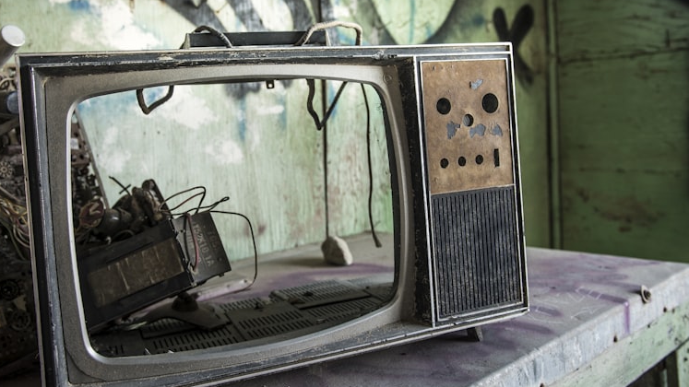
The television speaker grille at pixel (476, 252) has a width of 11.5 cm.
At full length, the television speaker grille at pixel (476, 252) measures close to 16.8 cm.
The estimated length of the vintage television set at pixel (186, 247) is 63.7 cm.
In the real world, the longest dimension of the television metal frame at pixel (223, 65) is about 56.5 cm.
